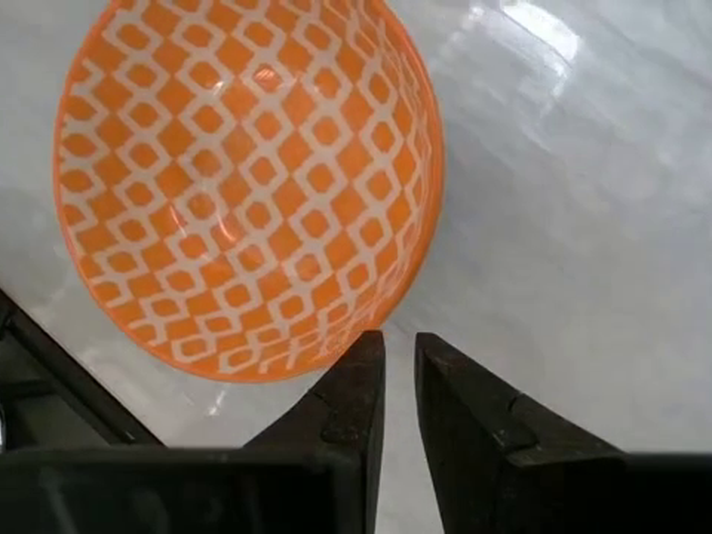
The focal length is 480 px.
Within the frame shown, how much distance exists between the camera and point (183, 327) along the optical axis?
15.8 centimetres

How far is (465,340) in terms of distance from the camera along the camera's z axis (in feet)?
0.587

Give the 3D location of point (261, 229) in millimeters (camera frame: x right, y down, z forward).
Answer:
(-35, -14, 185)

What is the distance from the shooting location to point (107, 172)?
0.529ft

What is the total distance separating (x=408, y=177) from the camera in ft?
0.519

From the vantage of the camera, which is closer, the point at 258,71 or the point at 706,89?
the point at 706,89

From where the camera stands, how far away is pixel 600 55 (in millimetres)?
153

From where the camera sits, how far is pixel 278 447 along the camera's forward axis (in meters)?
0.060

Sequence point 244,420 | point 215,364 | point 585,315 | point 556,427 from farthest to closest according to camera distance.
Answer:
point 244,420 > point 585,315 > point 215,364 > point 556,427

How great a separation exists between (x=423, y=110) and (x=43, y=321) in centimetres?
21.6

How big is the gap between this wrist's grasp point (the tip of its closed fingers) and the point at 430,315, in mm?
74

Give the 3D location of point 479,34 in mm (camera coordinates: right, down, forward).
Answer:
(41, -77, 163)

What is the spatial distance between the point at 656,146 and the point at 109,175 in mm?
176

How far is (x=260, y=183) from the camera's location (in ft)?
0.602

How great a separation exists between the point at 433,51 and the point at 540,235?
0.073 metres

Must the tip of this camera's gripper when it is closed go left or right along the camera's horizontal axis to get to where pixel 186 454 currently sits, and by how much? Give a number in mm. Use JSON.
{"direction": "left", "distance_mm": 25}

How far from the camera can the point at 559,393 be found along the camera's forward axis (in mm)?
172

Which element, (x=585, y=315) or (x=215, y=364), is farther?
(x=585, y=315)

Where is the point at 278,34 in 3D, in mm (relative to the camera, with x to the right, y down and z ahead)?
(-25, -75, 158)

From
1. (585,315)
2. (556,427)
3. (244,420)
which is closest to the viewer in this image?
(556,427)

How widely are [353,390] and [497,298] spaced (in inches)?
4.31

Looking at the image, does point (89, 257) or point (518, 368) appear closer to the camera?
point (89, 257)

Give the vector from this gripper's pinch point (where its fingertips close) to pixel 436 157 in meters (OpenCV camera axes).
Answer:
(0.007, -0.046, 0.007)

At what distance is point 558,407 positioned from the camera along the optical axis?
0.173m

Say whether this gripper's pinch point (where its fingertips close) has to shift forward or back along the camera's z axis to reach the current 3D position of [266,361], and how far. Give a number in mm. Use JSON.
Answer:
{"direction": "forward", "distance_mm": 32}

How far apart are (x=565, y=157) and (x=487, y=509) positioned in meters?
0.129

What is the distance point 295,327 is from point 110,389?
4.84 inches
